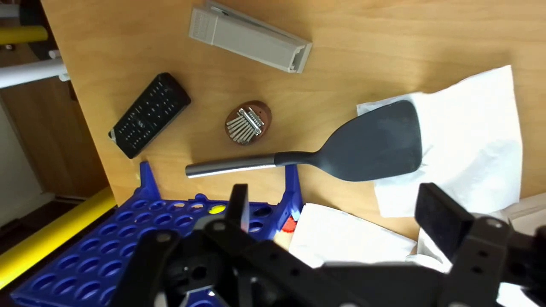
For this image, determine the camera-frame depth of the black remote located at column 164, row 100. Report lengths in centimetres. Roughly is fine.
44 cm
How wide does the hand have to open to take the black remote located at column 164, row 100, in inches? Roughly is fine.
2 in
